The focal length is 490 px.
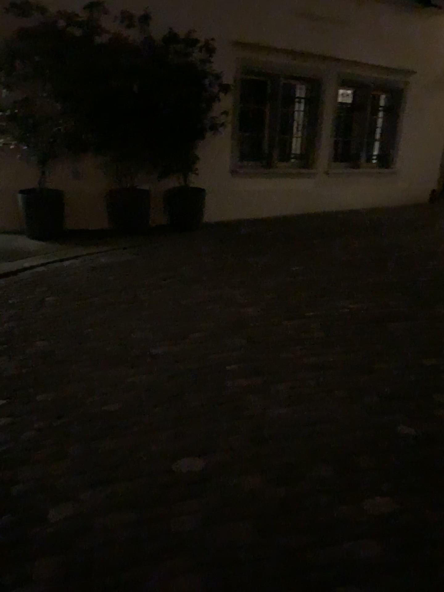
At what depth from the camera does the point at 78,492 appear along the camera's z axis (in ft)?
6.24

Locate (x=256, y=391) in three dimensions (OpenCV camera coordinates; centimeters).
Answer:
(19, 55, 265)

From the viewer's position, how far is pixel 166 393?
8.59 feet

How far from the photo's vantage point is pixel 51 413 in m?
2.42

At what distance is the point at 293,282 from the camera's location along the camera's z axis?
14.7 ft

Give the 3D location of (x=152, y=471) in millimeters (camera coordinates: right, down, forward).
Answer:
(-281, 749, 2020)

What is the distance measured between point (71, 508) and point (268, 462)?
0.80 metres

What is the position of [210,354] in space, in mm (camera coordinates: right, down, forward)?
(-67, 402, 3074)

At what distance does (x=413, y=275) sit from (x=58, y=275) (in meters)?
3.40

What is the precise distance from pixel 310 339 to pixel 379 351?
0.44 meters

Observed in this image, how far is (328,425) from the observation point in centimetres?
233

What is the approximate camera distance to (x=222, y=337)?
3.30 meters

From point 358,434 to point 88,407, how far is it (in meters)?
1.32

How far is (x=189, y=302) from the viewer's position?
3943mm

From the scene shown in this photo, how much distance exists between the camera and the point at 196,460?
82.2 inches

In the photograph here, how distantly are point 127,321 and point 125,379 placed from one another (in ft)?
2.81

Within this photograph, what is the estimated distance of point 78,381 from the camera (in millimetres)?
2723
